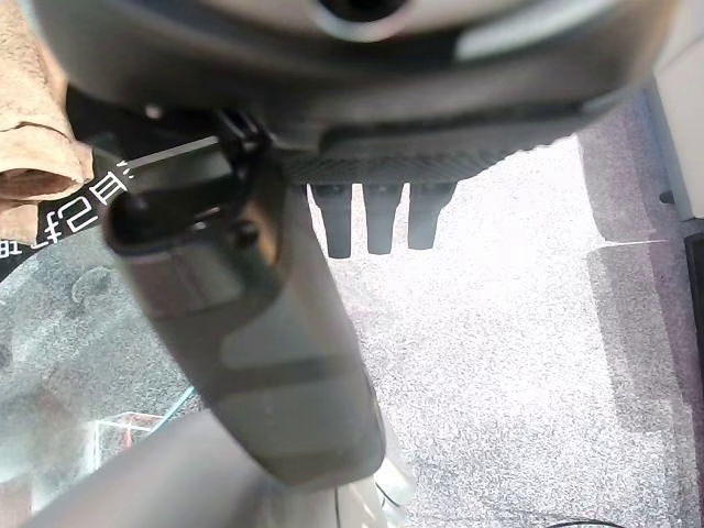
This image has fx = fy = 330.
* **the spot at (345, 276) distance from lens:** 58 centimetres
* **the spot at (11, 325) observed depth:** 57 centimetres
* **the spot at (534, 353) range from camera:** 56 centimetres
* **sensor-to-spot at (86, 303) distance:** 58 centimetres
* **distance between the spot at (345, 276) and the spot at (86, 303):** 46 centimetres
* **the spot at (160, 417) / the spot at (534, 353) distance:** 64 centimetres
